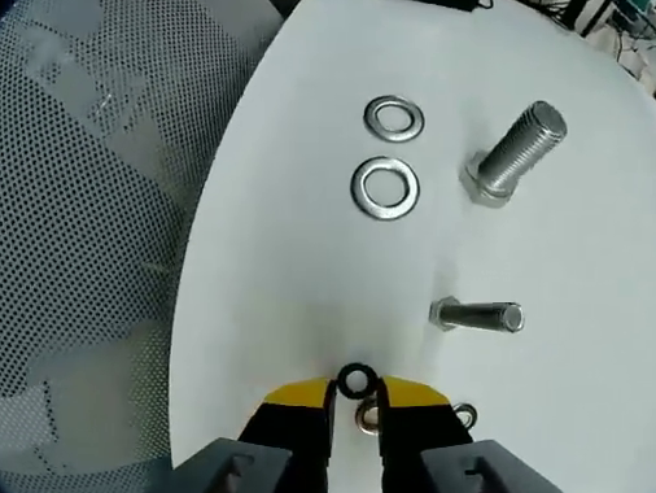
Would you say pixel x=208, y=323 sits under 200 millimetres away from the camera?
yes
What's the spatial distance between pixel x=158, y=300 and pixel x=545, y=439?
278 millimetres
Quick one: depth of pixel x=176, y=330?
133 millimetres
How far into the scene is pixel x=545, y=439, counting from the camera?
99 millimetres
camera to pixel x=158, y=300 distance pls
161 millimetres
